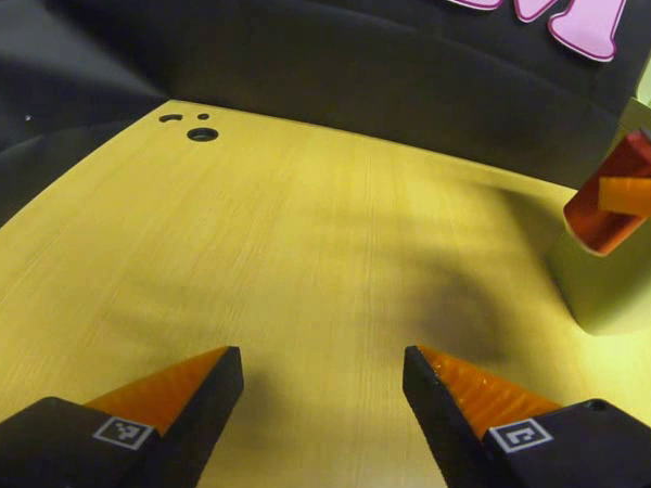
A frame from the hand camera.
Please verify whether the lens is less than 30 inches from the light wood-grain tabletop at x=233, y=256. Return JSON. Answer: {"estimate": true}
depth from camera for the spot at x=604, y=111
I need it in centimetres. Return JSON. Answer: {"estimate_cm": 45.5}
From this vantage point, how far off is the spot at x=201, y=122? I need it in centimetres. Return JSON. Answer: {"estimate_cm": 57.0}
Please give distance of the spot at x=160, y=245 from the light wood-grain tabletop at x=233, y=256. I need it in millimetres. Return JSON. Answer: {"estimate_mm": 84}
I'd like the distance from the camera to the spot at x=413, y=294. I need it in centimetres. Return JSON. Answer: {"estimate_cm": 37.2}
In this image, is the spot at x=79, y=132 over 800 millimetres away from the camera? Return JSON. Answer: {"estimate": false}
